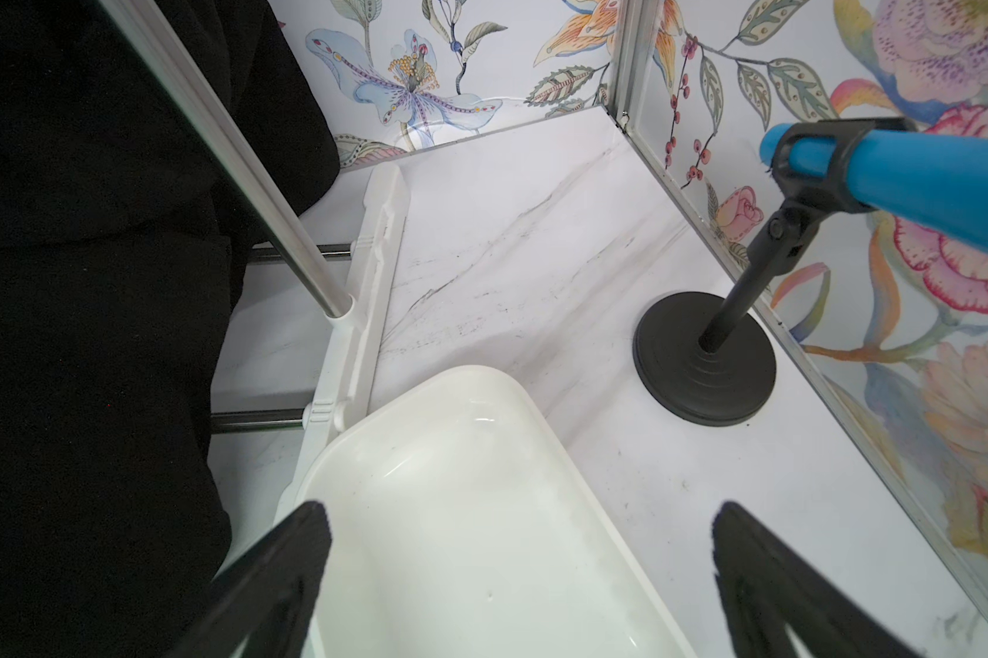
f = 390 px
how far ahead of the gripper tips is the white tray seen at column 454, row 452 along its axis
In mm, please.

Around 166 mm to go.

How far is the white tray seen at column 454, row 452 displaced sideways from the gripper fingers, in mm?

It comes to 51 mm left.

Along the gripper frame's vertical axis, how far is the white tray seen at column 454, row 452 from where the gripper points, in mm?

It's 150 mm down.

